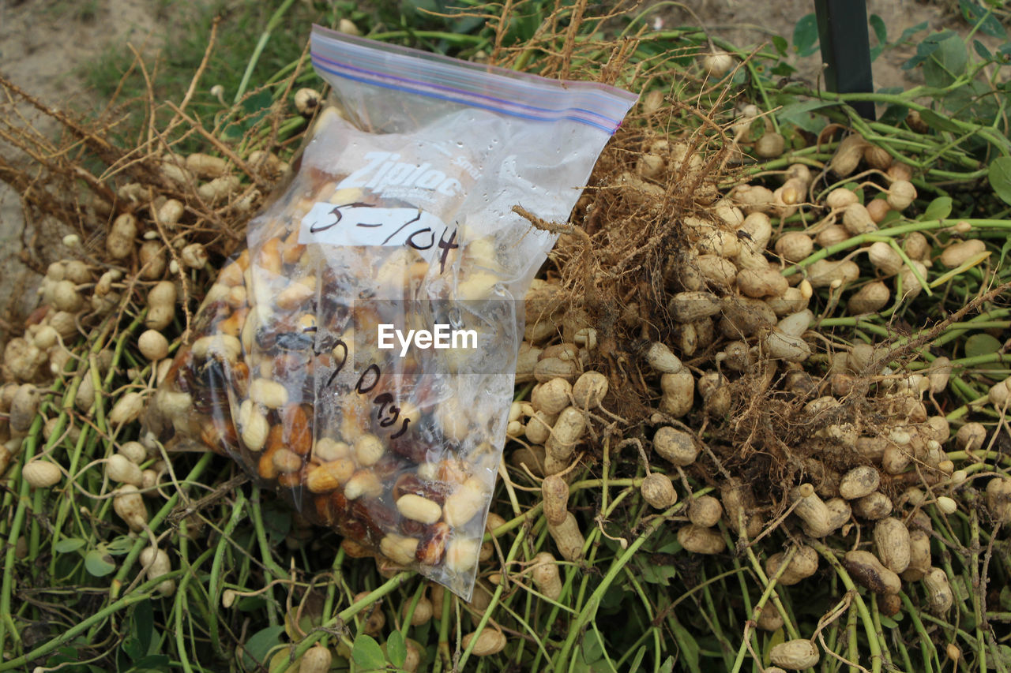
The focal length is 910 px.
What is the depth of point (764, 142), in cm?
50.7
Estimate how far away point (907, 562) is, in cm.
39.3
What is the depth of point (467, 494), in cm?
40.3
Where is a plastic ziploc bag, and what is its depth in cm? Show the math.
Pixel: (390, 297)
Edge pixels: (310, 519), (479, 67)
Size in the image = √((479 − 310)² + (519 − 67)²) = 483 px
Real size ≈ 22.5 cm
Distance from the camera = focal length × real size / size in the image = 910 × 22.5 / 483 = 42.4 cm
